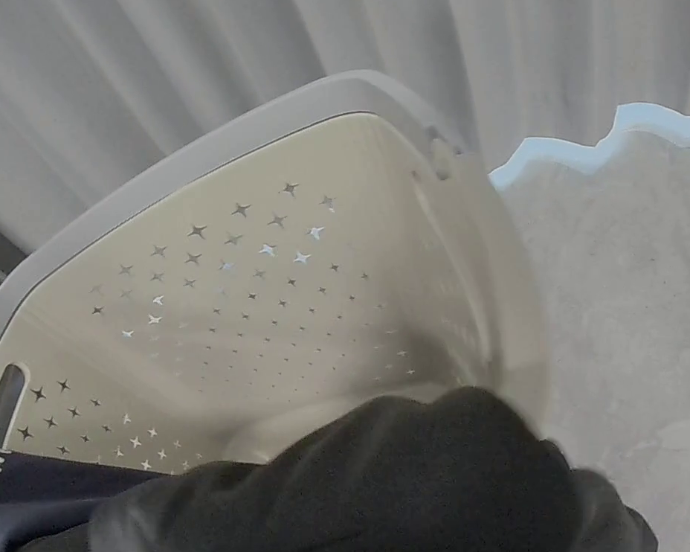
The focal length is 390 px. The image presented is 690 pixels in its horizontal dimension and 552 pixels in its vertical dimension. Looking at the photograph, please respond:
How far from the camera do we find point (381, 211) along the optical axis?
0.924 feet

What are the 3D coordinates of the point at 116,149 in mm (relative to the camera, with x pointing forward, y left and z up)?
(583, 369, 223)

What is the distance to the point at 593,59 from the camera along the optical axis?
539 mm

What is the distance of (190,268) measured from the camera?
1.023ft

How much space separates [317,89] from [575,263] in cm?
44.3

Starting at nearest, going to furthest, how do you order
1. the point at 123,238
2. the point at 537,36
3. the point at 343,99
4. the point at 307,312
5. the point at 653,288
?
1. the point at 343,99
2. the point at 123,238
3. the point at 307,312
4. the point at 653,288
5. the point at 537,36

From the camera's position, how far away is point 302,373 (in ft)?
1.38

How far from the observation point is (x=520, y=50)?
1.778 ft

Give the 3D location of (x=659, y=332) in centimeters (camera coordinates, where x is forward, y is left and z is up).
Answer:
(38.4, -37.6, -4.9)

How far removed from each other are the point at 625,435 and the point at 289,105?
1.392 feet

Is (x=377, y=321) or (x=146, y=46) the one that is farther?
(x=146, y=46)

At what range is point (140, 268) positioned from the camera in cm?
30.6

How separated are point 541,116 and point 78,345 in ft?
2.45

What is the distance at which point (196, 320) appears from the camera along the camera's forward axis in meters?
0.35

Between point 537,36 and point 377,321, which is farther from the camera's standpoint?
point 537,36

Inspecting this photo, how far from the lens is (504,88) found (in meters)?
0.58

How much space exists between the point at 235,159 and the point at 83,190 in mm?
562
